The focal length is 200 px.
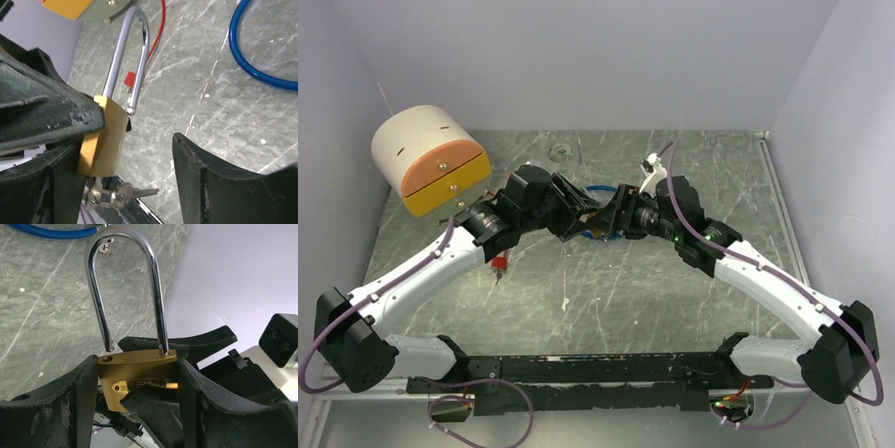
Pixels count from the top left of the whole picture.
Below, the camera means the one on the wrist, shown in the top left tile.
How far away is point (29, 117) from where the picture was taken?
10.9 cm

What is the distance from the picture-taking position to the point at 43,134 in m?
0.107

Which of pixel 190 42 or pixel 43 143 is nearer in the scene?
pixel 43 143

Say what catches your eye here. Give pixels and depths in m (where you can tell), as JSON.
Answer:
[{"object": "padlock", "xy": [104, 135], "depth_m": 0.116}, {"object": "spare key", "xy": [119, 195]}]

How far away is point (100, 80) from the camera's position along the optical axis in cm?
57.2

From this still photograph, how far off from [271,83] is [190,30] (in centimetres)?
18.1

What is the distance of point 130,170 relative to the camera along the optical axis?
1.518 ft

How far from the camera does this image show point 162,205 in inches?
15.59

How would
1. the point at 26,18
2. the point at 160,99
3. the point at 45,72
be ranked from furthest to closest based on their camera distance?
the point at 26,18 → the point at 160,99 → the point at 45,72

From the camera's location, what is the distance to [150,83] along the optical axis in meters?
0.447

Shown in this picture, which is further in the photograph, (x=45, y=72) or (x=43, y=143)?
(x=45, y=72)

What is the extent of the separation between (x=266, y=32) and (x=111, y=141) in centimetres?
30.1

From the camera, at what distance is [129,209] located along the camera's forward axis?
45.1 cm

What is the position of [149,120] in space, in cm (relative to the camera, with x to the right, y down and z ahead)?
(0.2, 1.7, 43.7)

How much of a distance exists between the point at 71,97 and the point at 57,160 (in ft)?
0.118

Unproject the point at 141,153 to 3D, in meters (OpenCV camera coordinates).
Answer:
(-0.018, 0.092, 0.445)

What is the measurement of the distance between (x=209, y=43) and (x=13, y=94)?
33.2cm

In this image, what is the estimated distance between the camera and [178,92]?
0.395m
